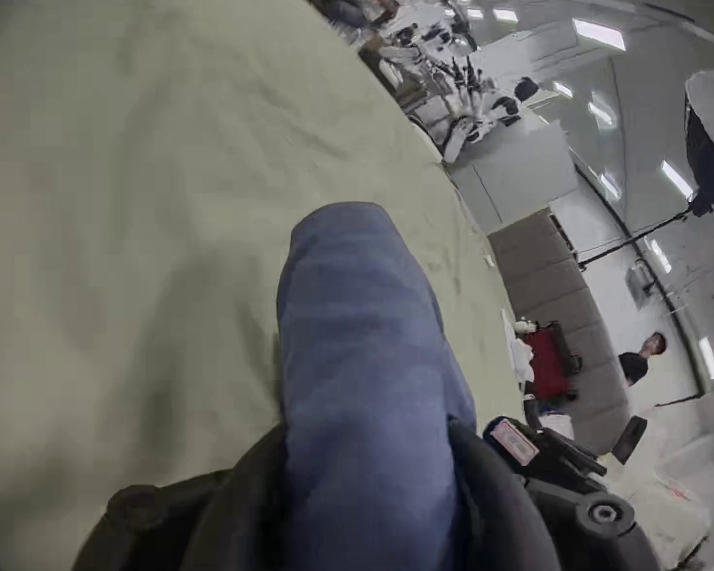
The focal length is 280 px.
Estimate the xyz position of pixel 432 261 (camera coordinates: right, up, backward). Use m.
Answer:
(0.121, 0.039, -0.436)

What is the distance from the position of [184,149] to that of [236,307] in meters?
0.11

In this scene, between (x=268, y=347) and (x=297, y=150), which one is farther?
(x=297, y=150)

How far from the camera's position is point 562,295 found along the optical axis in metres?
0.89

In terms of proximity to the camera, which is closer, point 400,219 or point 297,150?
point 297,150

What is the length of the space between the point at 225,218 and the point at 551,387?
98.1cm

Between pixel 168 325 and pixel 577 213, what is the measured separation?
27.062 ft

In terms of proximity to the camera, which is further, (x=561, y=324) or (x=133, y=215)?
(x=561, y=324)

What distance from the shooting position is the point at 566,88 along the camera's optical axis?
4522 mm

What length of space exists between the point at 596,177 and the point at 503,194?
596.4 centimetres

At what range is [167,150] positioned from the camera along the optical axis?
5.28 inches

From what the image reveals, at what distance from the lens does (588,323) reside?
2.549ft

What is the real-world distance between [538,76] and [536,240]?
217.93 inches

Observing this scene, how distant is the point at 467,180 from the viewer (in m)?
2.97

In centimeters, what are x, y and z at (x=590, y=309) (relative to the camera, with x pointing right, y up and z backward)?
(86.9, -8.8, -79.0)

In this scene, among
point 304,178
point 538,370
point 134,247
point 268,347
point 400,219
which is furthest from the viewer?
point 538,370

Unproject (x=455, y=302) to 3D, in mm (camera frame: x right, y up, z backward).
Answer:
(173, -30, -463)

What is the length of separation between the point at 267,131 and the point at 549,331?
3.195 ft

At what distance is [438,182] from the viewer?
31.92 inches

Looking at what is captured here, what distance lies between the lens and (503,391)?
0.53m

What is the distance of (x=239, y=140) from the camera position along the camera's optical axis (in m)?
0.19

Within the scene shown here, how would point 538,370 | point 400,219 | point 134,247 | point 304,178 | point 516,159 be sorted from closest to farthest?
point 134,247 → point 304,178 → point 400,219 → point 538,370 → point 516,159

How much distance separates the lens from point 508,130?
2717 mm
